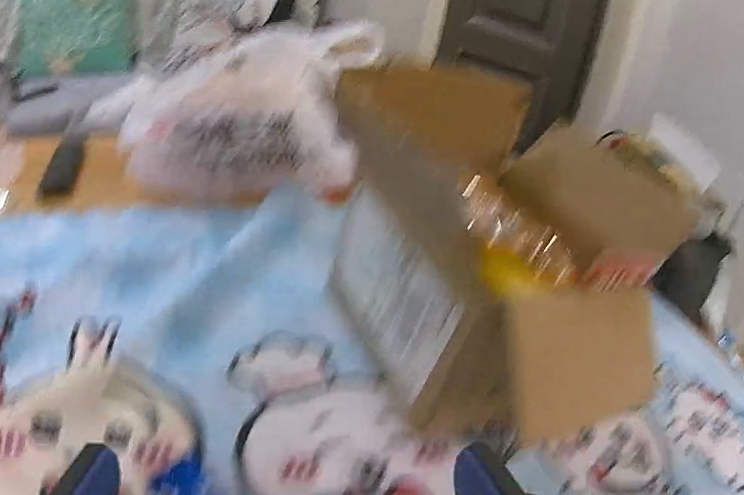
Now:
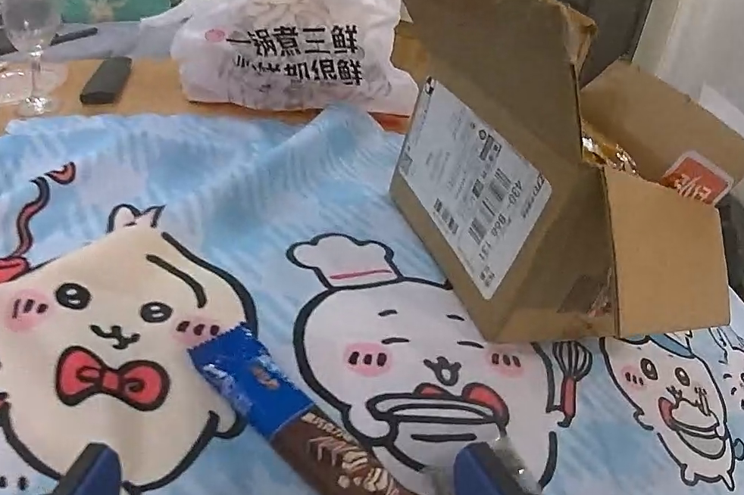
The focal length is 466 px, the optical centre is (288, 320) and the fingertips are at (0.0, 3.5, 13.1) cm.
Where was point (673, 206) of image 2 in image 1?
[586, 310]
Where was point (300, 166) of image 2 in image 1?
[243, 265]
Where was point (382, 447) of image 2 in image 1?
out of view
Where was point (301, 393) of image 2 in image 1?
out of view
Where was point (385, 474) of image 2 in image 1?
out of view
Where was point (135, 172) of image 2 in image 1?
[92, 286]
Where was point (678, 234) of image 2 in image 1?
[592, 333]
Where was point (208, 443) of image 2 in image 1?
out of view
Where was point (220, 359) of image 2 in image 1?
[173, 479]
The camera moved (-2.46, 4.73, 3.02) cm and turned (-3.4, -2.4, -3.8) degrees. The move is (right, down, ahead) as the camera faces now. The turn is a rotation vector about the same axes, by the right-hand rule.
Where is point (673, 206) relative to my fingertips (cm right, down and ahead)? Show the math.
Match in image 1: (586, 310)
Lens distortion: too large to triangulate
Depth by eye: about 16.4 cm
Right of the camera: about 18.8 cm
Down from the camera: about -5.6 cm
From the fingertips = (right, down, depth) - fingertips = (18.8, -5.6, 16.4) - (0.0, 3.5, 13.1) = (18.8, -9.1, 3.3) cm
Between the fingers? no
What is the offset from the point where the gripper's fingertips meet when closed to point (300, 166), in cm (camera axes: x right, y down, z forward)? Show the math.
Match in image 1: (243, 265)
Lens distortion: too large to triangulate
Depth by eye: about 31.7 cm
Right of the camera: about 0.8 cm
Down from the camera: about -10.9 cm
From the fingertips = (right, down, depth) - fingertips = (0.8, -10.9, 31.7) - (0.0, 3.5, 13.1) = (0.8, -14.4, 18.6) cm
Between the fingers? no
